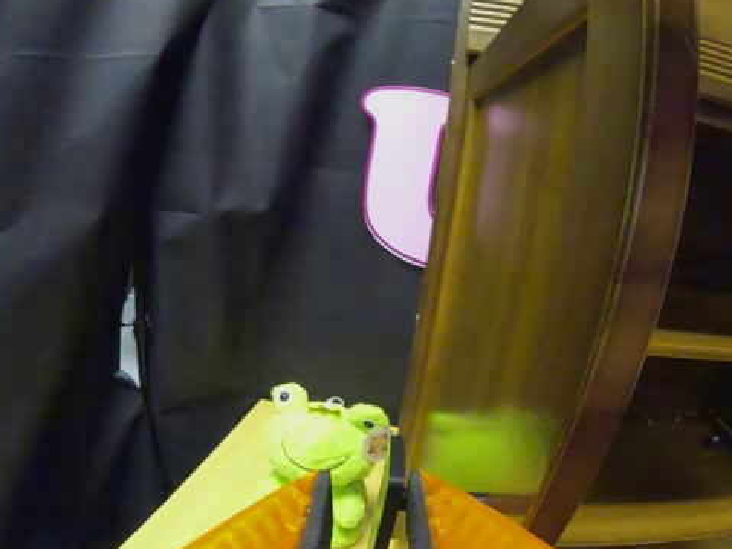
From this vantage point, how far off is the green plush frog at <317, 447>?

47.3 cm

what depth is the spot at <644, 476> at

54.1 cm

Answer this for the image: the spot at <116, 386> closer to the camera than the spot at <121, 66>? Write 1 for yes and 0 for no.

0

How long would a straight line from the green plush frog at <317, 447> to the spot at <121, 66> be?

51.1 cm

